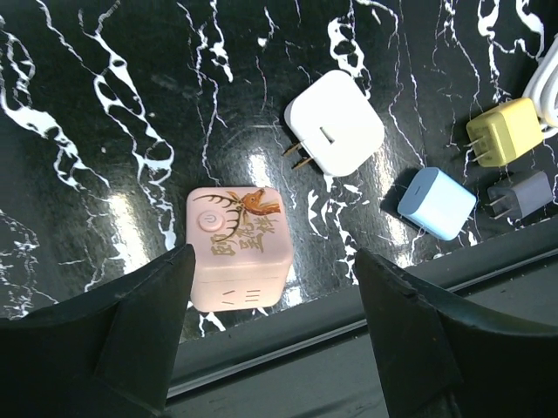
Which of the pink plug at (237, 228) or the white plug at (334, 122) would come nearer the other if slid rightward in the camera's view?

The pink plug

Which side of the pink plug at (237, 228) is the inner side, facing the white plug at (334, 122), in the image, left or right?

Right

